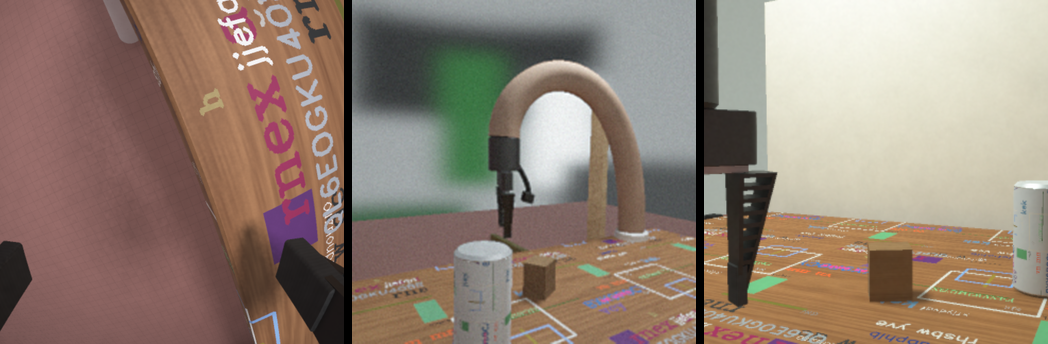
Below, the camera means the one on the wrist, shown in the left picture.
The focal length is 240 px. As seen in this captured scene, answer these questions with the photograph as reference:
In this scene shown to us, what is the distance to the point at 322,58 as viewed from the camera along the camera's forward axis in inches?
4.24

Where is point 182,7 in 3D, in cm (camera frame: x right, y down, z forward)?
(0.6, -7.8, 9.7)

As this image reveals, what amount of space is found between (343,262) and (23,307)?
57.82 inches

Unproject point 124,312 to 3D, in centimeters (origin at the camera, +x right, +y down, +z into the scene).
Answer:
(-22.3, 70.5, 105.9)

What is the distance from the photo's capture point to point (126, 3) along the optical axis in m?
0.096

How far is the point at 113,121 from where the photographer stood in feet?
2.782

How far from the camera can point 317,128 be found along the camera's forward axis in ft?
0.383

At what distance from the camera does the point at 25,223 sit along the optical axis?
0.910 m

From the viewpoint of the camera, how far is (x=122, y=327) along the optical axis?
3.564 feet

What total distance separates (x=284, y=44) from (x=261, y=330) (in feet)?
0.629

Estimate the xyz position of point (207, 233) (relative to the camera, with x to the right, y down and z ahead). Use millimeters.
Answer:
(152, 258, 984)

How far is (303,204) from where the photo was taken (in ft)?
0.415

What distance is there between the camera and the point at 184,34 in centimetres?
10.1

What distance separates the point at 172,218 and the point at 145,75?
1.823 feet

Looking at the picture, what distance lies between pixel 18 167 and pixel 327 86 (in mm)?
1029

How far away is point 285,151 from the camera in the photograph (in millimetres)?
118

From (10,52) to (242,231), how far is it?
41.50 inches

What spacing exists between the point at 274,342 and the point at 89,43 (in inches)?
37.53
